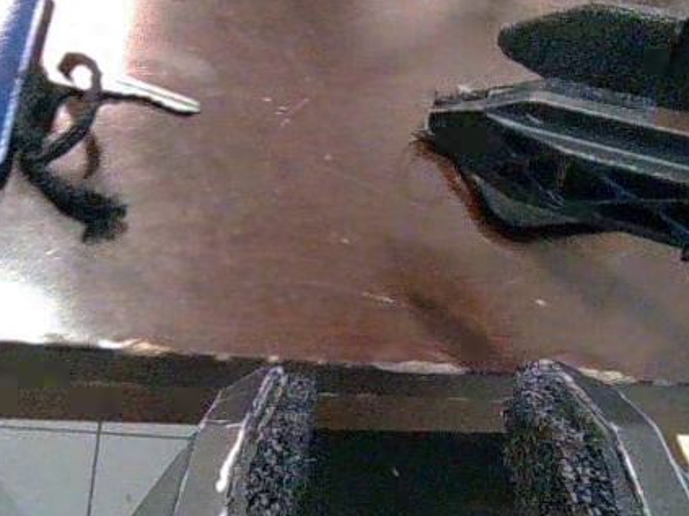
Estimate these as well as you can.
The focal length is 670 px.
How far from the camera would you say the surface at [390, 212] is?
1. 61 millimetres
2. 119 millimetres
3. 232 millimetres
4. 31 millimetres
3. 232 millimetres

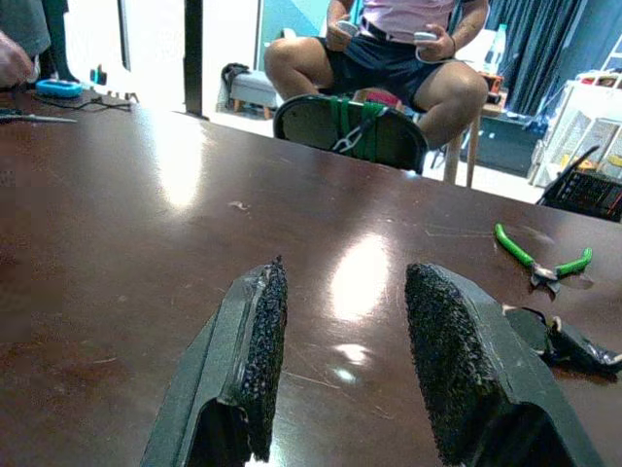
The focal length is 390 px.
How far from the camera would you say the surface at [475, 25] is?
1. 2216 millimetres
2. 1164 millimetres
2. 1164 millimetres

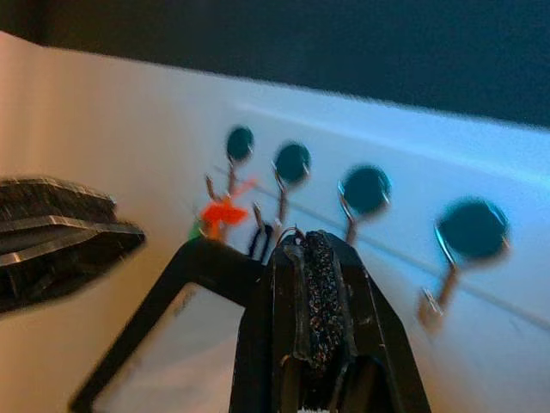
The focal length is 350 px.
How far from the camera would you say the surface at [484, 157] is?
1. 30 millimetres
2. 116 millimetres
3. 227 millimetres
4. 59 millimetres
2. 116 millimetres

